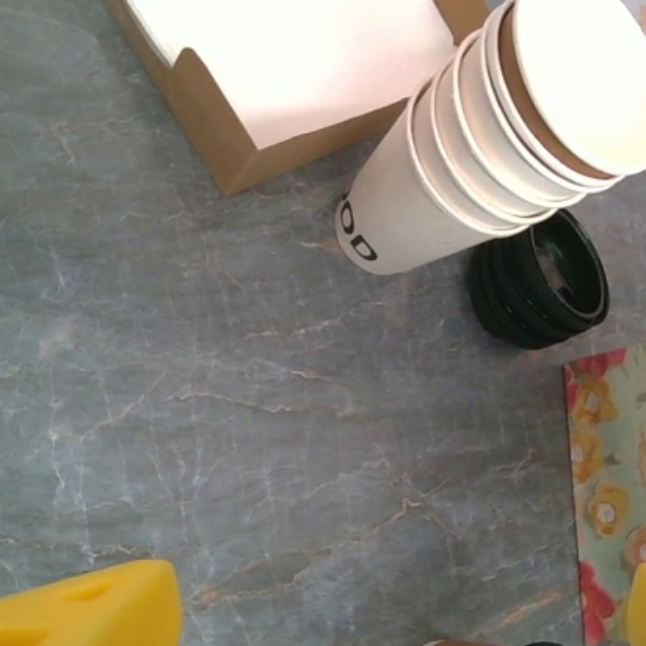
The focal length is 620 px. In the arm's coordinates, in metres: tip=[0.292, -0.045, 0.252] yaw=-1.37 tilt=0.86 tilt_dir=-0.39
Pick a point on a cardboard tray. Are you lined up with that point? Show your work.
Cardboard tray: at (237, 163)
Where the gripper would land, going straight down: (135, 532)
Gap right in the picture: about 0.030 m
Gap up in the picture: about 0.186 m
Picture right, in the arm's axes = (cos(yaw), sin(yaw)) = (cos(-1.37), sin(-1.37)) = (0.199, -0.980)
Picture up, in the arm's axes = (-sin(yaw), cos(yaw)) = (0.980, 0.199)
Move = gap right * picture right + gap up * picture up = 0.030 * (0.199, -0.980) + 0.186 * (0.980, 0.199) = (0.188, 0.008) m
Target = tip + move = (0.292, -0.045) + (0.188, 0.008) = (0.480, -0.037) m
Distance to move = sqrt(0.188^2 + 0.008^2) = 0.188 m
Lined up (within 0.02 m)? 0.188 >= 0.02, so no
